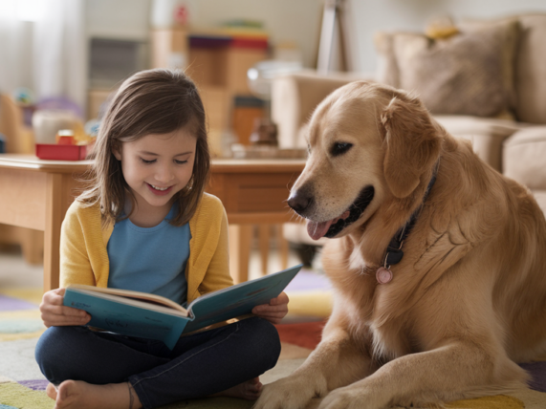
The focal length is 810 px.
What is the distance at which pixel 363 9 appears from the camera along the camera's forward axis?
17.9 feet

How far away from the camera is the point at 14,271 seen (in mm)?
3420

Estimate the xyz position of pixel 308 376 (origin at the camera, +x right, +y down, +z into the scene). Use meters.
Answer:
(0.07, 0.33, 1.55)

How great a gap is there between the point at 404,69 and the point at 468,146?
2.26 meters

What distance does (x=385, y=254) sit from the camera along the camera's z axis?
5.64 feet

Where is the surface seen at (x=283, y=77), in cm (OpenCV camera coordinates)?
(5, -58, 374)

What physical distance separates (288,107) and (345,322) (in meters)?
2.04

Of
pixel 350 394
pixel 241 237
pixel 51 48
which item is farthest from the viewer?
pixel 51 48

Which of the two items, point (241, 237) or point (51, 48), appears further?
point (51, 48)

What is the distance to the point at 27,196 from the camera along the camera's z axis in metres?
1.97

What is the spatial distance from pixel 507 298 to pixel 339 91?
60 cm

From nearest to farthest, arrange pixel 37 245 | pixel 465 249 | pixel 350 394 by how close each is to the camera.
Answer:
pixel 350 394, pixel 465 249, pixel 37 245

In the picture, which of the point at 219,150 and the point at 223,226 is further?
the point at 219,150

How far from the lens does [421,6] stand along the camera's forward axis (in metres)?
5.05

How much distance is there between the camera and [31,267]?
3.59 metres

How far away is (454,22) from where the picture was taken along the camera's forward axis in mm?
4473

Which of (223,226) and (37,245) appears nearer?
(223,226)

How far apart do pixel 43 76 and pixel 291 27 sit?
1987 mm

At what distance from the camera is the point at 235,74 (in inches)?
203

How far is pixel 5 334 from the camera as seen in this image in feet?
6.99

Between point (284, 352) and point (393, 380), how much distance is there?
0.59 m

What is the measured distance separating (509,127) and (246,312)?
2.04 metres

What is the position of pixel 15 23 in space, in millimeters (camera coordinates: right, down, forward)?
(-1400, -987, 4360)
